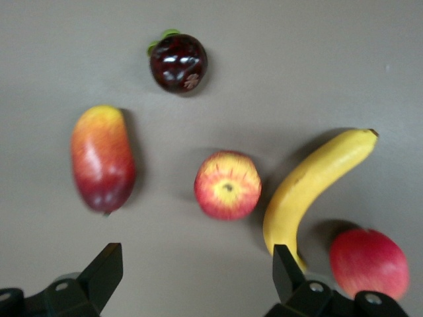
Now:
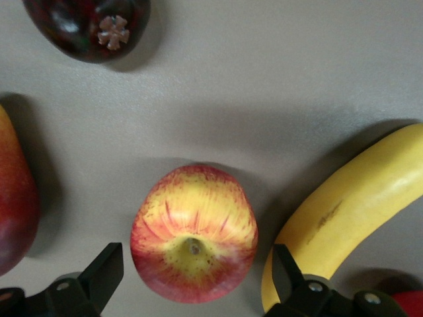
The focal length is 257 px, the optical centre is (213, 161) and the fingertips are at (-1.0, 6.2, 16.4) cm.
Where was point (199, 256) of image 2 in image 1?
[231, 192]
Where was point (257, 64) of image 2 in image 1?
[262, 94]
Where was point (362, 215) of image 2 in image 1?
[318, 178]
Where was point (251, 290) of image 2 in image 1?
[257, 233]
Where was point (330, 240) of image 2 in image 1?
[300, 191]
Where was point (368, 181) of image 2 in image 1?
[321, 160]
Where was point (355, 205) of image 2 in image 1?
[314, 172]
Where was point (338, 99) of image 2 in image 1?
[308, 115]
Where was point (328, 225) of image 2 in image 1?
[300, 183]
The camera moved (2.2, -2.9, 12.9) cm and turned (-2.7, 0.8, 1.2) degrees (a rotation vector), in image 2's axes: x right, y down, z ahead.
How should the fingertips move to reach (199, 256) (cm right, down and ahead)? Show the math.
Match in image 1: (231, 192)
Lens distortion: small
With the camera's turn undone = (231, 192) rotated by (2.7, -0.8, -1.2) degrees = (228, 179)
Disparity in y = 179 − 256 = -77 px
Pixels from centre = 179 − 161 = 18 px
Depth = (focal length × move down − pixels from centre × move ahead) ÷ disparity = (257 × (-2.9) − 18 × 12.9) ÷ (-77) = (-745.3 − 232.2) ÷ (-77) = -977.5 ÷ (-77) = 12.7 cm
Right of the camera = (x − centre x) × depth ÷ focal length = (199 − 213) × 12.7 ÷ 257 = -0.7 cm
Down from the camera = (y − centre y) × depth ÷ focal length = (256 − 161) × 12.7 ÷ 257 = 4.7 cm
From the fingertips = (right, down, depth) − fingertips = (-0.7, 4.7, 12.7) − (-1.0, 6.2, 16.4) = (0.3, -1.5, -3.7) cm
Between the fingers? no
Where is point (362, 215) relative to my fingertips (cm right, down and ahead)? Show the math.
Match in image 1: (318, 178)
Lens distortion: small
With the camera's turn undone = (318, 178) rotated by (2.7, -0.8, -1.2) degrees = (314, 164)
Disparity in y = 164 − 215 = -51 px
Pixels from centre = 164 − 161 = 3 px
Depth = (focal length × move down − pixels from centre × move ahead) ÷ disparity = (257 × (-2.9) − 3 × 12.9) ÷ (-51) = (-745.3 − 38.7) ÷ (-51) = -784 ÷ (-51) = 15.4 cm
Right of the camera = (x − centre x) × depth ÷ focal length = (362 − 213) × 15.4 ÷ 257 = 8.9 cm
Down from the camera = (y − centre y) × depth ÷ focal length = (215 − 161) × 15.4 ÷ 257 = 3.2 cm
From the fingertips = (right, down, depth) − fingertips = (8.9, 3.2, 15.4) − (-1.0, 6.2, 16.4) = (9.9, -3.0, -1.0) cm
Between the fingers? no
